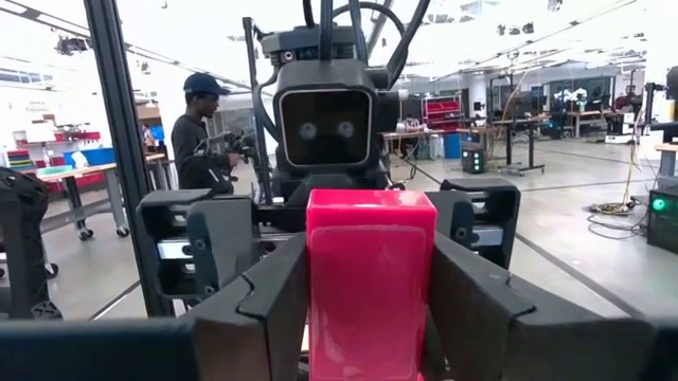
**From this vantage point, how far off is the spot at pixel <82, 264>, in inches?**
143.8

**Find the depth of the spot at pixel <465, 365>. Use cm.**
7.8

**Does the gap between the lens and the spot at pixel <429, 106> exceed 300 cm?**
yes

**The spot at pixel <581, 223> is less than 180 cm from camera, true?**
no

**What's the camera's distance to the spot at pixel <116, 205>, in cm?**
461.4

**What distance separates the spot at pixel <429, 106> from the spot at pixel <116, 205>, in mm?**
5071

